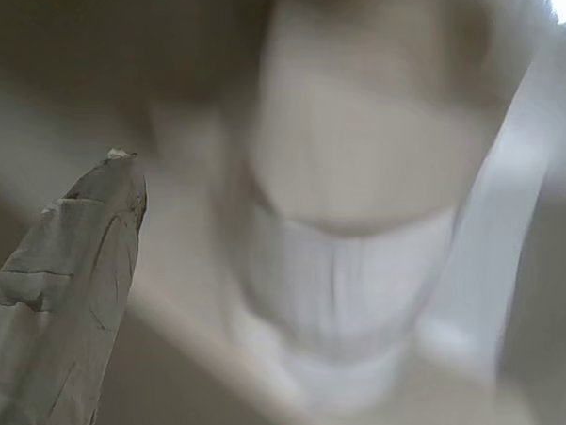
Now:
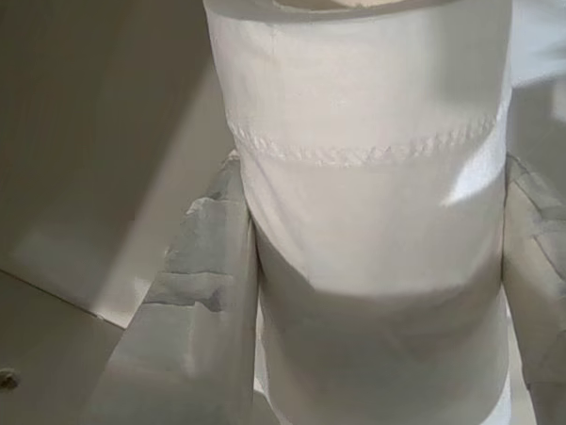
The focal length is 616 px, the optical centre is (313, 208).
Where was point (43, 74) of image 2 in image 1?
out of view
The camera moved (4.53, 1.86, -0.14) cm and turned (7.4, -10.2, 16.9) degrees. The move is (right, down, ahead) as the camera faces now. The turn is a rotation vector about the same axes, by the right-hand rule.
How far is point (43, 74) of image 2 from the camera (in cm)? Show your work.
Match in image 1: out of view, so can't triangulate
Depth by eye: about 19.2 cm
